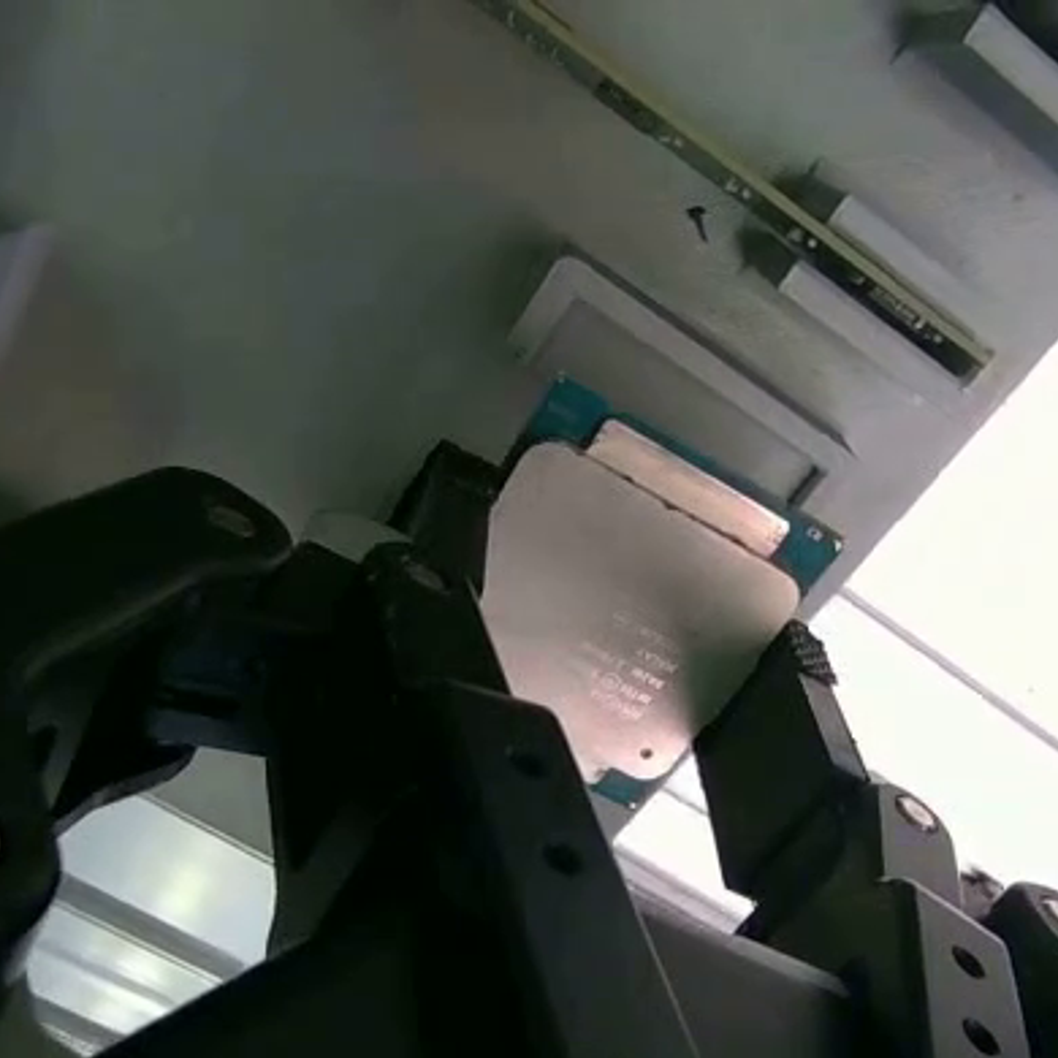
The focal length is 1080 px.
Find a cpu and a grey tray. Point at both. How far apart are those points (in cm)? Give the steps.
Cpu: at (638, 619), depth ≈ 14.6 cm
Grey tray: at (359, 245), depth ≈ 16.7 cm
Offset in the image plane ≈ 7.2 cm
Depth offset = 16.7 − 14.6 = 2.1 cm
Total distance = √(offset in the image plane² + depth offset²) = √(7.2² + 2.1²) = 7.5 cm
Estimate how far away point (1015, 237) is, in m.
0.163
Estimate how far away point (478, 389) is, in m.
0.177
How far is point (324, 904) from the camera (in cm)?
9.4
